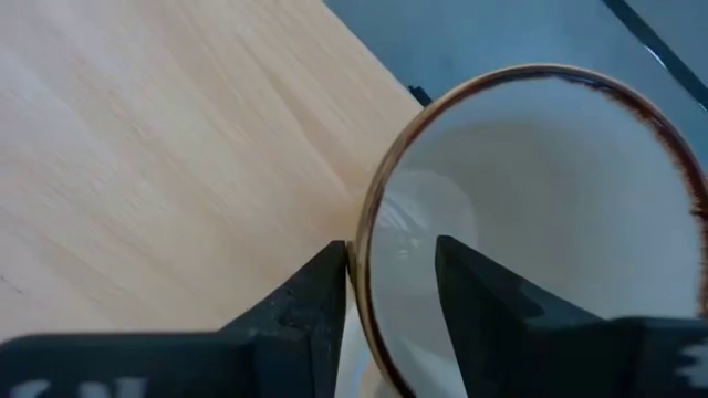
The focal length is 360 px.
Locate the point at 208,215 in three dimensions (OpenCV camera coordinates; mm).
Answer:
(-76, 8, 185)

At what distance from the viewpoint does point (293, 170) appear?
19.1 cm

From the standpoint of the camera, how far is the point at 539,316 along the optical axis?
6.2 cm

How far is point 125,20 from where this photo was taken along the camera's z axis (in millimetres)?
182

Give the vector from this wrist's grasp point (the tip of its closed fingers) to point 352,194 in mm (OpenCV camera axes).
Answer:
(-12, -21, 85)

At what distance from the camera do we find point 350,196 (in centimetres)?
19.4

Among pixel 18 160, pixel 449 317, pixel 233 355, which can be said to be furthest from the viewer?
pixel 18 160

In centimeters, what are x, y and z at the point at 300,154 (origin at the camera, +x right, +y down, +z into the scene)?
(-2.9, -2.4, 19.2)

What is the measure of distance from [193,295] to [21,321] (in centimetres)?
8.1

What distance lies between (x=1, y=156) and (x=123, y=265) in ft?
0.256

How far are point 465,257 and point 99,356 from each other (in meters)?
0.076

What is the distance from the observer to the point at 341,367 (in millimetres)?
190

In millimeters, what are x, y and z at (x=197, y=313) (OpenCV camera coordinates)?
(-81, 59, 183)

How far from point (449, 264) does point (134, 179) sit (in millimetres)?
166

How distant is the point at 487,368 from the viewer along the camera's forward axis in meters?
0.072

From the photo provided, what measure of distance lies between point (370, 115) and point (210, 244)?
10.9cm

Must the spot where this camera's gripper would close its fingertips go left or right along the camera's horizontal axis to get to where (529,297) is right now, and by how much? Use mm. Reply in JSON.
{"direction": "right", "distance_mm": 23}

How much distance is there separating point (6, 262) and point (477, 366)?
0.218 metres

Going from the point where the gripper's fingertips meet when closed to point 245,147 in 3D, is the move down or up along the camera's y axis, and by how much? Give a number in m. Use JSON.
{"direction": "up", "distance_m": 0.046}

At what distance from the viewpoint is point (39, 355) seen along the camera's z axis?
34 mm

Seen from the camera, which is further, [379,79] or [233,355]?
[379,79]

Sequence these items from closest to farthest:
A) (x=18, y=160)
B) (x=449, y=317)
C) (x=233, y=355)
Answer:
1. (x=233, y=355)
2. (x=449, y=317)
3. (x=18, y=160)

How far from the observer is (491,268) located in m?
0.084

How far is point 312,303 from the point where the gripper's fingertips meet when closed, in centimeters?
4.6

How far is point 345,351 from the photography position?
19.0cm

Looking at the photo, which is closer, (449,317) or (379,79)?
(449,317)

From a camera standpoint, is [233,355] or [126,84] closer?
[233,355]
